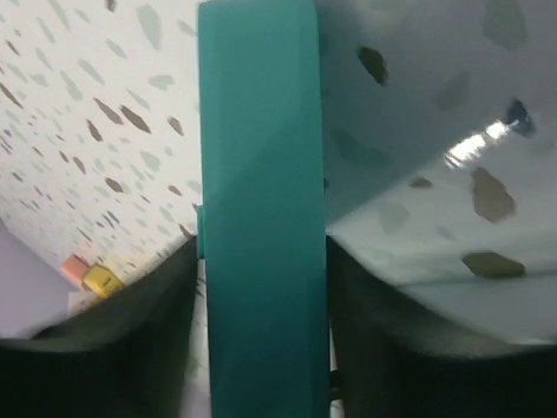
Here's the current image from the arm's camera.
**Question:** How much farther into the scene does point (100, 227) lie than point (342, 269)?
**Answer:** 33.7 centimeters

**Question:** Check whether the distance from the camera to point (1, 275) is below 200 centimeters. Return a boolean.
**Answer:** true

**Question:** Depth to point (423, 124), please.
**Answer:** 13.7 centimeters

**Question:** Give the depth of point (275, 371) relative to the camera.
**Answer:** 11.8 centimeters

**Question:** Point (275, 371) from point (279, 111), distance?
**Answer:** 6.5 centimeters

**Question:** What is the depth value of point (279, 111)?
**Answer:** 11.3 centimeters

